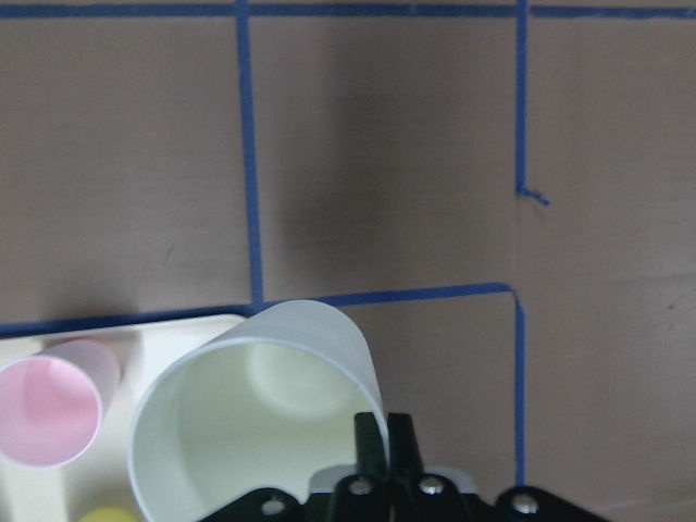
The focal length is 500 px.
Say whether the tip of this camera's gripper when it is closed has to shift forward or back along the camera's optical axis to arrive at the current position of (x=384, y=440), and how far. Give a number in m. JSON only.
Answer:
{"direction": "back", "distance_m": 0.021}

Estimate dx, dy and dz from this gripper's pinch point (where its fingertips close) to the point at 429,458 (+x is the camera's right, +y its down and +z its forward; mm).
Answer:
(61, 126, 313)

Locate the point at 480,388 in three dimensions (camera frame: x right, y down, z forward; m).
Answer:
(0.122, 0.118, 0.474)

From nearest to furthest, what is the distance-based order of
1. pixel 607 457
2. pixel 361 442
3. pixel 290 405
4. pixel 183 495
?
pixel 361 442
pixel 183 495
pixel 290 405
pixel 607 457

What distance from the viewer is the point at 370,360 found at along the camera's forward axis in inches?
7.93

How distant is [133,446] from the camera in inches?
6.60

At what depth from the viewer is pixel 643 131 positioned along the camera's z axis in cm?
47.1

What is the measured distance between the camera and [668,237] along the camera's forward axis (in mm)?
488

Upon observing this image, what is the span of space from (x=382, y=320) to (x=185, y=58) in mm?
273

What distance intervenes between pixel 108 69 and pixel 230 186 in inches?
5.06

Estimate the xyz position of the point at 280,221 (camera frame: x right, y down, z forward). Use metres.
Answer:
(-0.060, -0.036, 0.429)

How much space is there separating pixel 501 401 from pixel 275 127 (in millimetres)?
325

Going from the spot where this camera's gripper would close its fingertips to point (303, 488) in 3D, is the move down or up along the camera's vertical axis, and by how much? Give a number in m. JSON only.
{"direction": "down", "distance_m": 0.034}

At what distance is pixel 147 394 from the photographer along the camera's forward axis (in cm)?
17.0

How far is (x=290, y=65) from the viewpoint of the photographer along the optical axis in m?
0.416

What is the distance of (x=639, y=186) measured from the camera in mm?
477

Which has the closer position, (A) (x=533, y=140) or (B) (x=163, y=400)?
(B) (x=163, y=400)

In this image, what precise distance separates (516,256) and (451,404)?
0.150m

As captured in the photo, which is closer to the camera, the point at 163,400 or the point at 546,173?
the point at 163,400

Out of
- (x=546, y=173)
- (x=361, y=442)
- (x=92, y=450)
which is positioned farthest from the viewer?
(x=546, y=173)

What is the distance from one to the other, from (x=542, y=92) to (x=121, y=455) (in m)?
0.483

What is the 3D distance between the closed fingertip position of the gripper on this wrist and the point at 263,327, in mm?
58

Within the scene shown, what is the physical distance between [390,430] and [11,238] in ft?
1.257

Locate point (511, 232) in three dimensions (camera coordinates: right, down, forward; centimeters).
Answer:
(14.7, -2.8, 46.2)

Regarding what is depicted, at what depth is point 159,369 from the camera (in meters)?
0.424

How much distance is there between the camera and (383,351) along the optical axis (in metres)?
0.456

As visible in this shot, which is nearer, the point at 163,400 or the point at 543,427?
the point at 163,400
